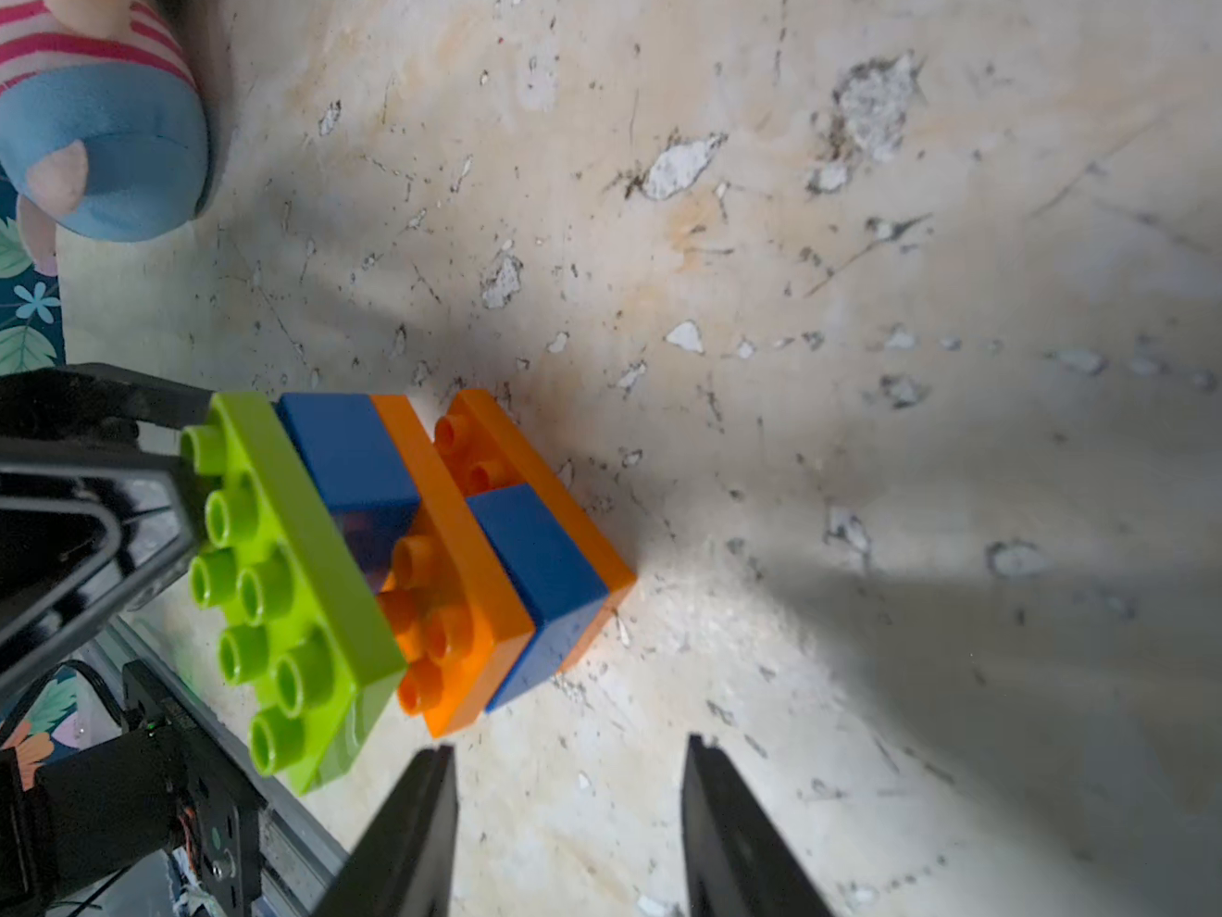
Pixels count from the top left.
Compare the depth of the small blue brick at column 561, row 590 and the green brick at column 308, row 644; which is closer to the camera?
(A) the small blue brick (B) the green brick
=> B
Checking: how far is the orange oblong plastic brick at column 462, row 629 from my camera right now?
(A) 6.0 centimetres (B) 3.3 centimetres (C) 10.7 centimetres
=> C
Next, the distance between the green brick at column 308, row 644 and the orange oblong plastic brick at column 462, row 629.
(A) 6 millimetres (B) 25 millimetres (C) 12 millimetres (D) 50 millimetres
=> B
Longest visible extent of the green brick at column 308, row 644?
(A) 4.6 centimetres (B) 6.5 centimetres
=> B
